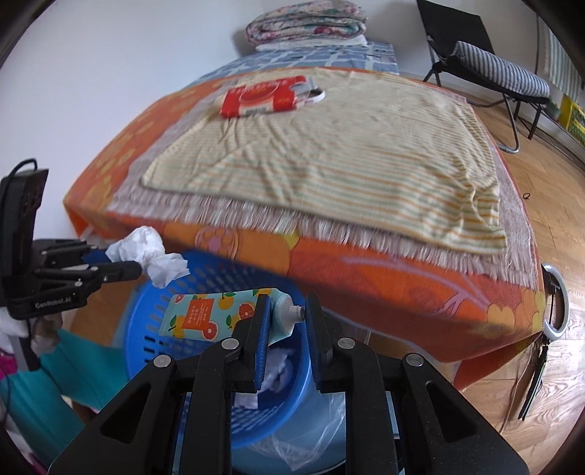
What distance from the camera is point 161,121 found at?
50.4 centimetres

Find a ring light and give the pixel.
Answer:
(556, 296)

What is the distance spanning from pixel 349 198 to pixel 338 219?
29 millimetres

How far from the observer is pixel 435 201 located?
0.195m

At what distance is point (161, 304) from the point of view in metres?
0.291

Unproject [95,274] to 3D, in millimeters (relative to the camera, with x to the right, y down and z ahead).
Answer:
(-156, 26, 132)

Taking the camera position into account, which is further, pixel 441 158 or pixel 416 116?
pixel 416 116

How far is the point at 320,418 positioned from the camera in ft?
1.028

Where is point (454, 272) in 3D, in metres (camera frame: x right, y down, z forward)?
(0.151, 0.027, 0.162)

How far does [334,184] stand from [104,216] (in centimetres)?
39.8

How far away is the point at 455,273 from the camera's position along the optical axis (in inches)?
6.38

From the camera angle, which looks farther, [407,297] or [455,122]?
[455,122]

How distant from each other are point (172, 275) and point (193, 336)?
6.7 centimetres

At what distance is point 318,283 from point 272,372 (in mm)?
268

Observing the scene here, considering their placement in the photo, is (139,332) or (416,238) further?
(139,332)

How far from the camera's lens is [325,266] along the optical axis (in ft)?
0.613

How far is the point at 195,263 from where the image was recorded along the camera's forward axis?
294 millimetres

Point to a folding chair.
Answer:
[486,62]

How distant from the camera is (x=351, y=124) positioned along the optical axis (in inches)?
11.18
